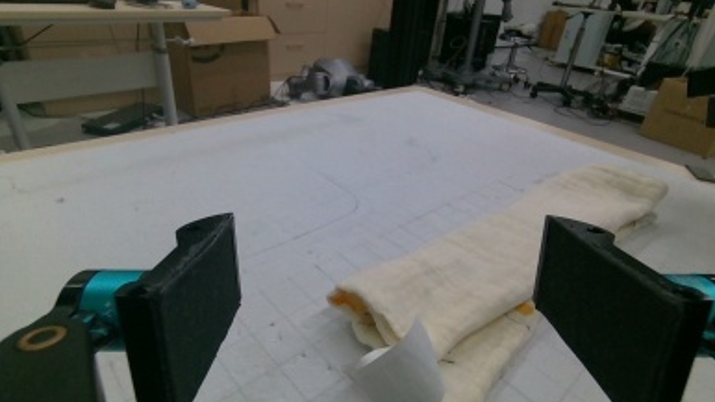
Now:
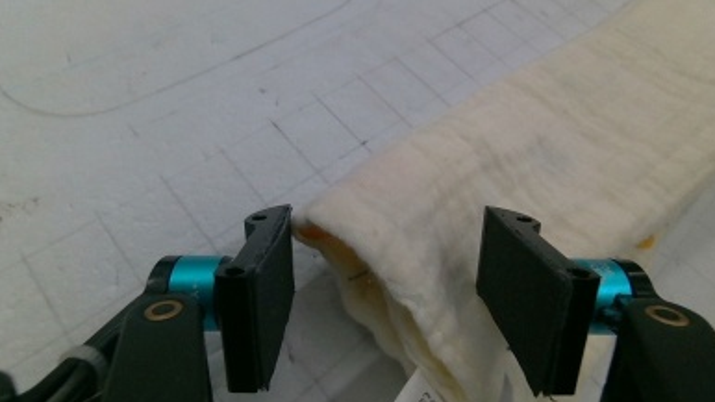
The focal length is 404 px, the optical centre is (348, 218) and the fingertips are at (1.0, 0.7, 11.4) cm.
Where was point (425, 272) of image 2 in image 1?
[392, 302]
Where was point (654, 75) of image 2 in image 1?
[521, 231]
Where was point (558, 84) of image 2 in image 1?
[468, 238]
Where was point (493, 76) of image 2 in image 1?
[438, 241]
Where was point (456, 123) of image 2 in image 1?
[410, 255]
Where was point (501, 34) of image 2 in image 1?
[442, 221]
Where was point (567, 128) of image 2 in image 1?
[472, 256]
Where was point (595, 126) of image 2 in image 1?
[487, 255]
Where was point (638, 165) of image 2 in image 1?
[510, 269]
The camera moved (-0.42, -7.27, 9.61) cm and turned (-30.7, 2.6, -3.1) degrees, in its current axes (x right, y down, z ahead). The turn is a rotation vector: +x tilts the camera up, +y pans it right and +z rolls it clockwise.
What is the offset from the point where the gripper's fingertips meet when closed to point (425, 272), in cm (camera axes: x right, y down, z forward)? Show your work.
In image 1: (392, 302)
Lens distortion: small
Without the rotation = (392, 302) rotated by (30.7, -2.6, 3.1) degrees = (376, 81)
Parallax in y = 81 - 272 = -191 px
Pixels from centre = 81 - 218 = -137 px
Depth = (focal length * move down - pixels from centre * move ahead) / parallax = (404 * (-7.27) - (-137) * 9.61) / (-191) = (-2937.08 - (-1316.57)) / (-191) = -1620.51 / (-191) = 8.5 cm
Right of the camera = (x - centre x) * depth / focal length = (425 - 348) * 8.5 / 404 = 1.6 cm
Down from the camera = (y - centre y) * depth / focal length = (272 - 218) * 8.5 / 404 = 1.1 cm
Offset = (right, down, depth) - fingertips = (1.6, 1.1, 8.5) - (1.0, 0.7, 11.4) = (0.6, 0.4, -2.9) cm
Between the fingers? maybe
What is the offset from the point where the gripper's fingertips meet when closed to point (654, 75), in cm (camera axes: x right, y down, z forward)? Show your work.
In image 1: (521, 231)
Lens distortion: small
Without the rotation = (521, 231) rotated by (30.7, -2.6, 3.1) degrees = (526, 8)
Parallax in x = 526 - 654 = -128 px
Pixels from centre = 526 - 348 = 178 px
Depth = (focal length * move right - pixels from centre * move ahead) / parallax = (404 * (-0.42) - 178 * 9.61) / (-128) = (-169.68 - 1710.58) / (-128) = -1880.26 / (-128) = 14.7 cm
Right of the camera: about 11.3 cm
Down from the camera: about -5.3 cm
Offset = (right, down, depth) - fingertips = (11.3, -5.3, 14.7) - (1.0, 0.7, 11.4) = (10.3, -6.0, 3.3) cm
Between the fingers? no
